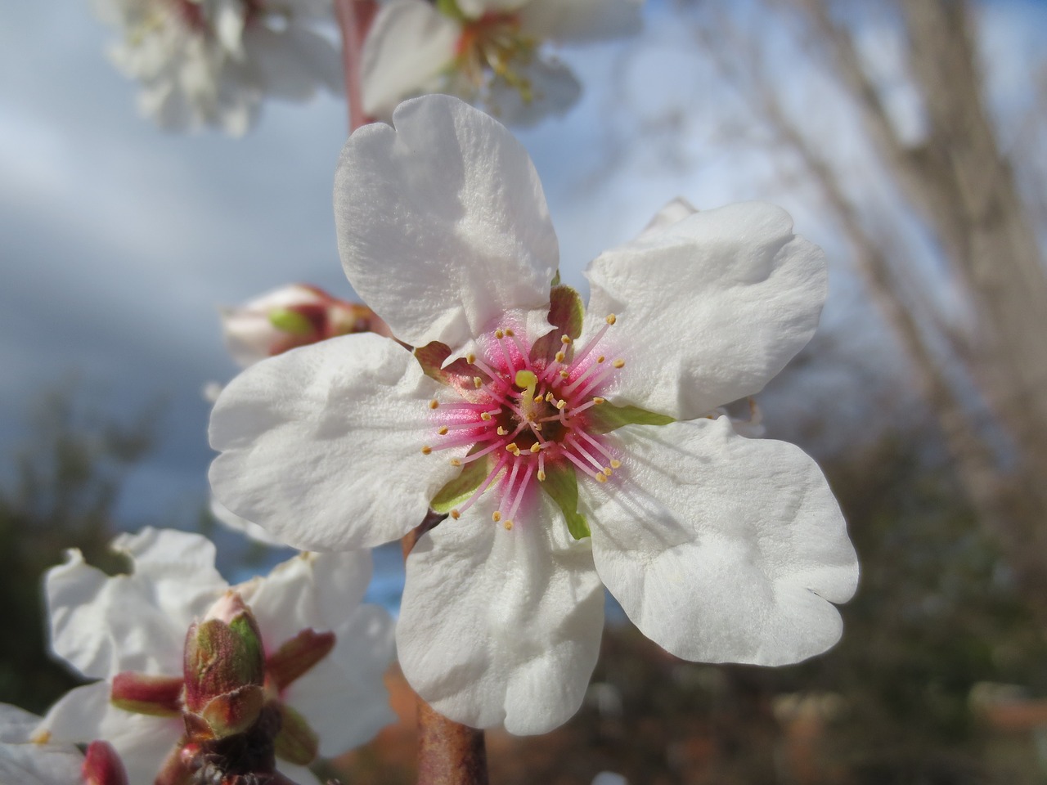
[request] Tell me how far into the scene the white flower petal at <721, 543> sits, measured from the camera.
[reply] About 6.0 cm.
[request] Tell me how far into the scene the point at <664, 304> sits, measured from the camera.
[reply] About 6.2 cm.
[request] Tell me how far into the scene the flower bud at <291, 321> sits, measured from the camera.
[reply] About 8.5 cm.
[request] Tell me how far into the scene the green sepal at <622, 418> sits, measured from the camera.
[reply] About 6.6 cm.
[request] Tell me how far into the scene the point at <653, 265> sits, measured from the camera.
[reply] About 6.1 cm.
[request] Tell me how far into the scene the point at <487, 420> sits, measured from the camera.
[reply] About 6.8 cm.
